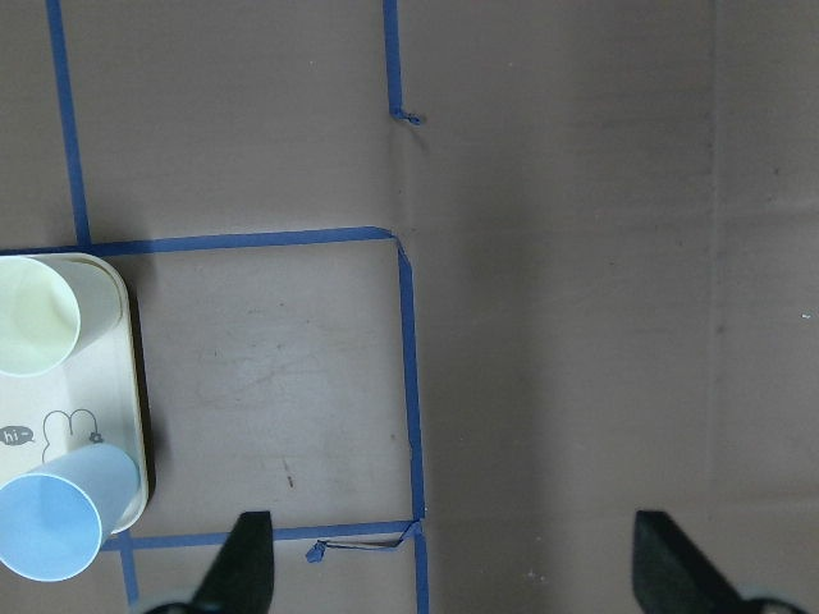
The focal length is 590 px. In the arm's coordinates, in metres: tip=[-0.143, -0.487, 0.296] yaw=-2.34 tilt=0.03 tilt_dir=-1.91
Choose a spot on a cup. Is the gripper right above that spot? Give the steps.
Cup: pixel (60, 508)
Going straight down, the gripper lands at: (420, 344)
Error right in the picture ≈ -0.278 m
Error up in the picture ≈ -0.116 m
Picture right, in the arm's axes = (cos(yaw), sin(yaw)) = (cos(-2.34), sin(-2.34)) = (-0.696, -0.718)
Picture up, in the arm's axes = (-sin(yaw), cos(yaw)) = (0.718, -0.696)
Move = error right × picture right + error up × picture up = -0.278 × (-0.696, -0.718) + (-0.116) × (0.718, -0.696) = (0.110, 0.280) m
New position = tip + move = (-0.143, -0.487) + (0.110, 0.280) = (-0.033, -0.207) m
Distance to move = √(0.110² + 0.280²) = 0.301 m
Lined up (within 0.02 m)? 0.301 ≥ 0.02, so no
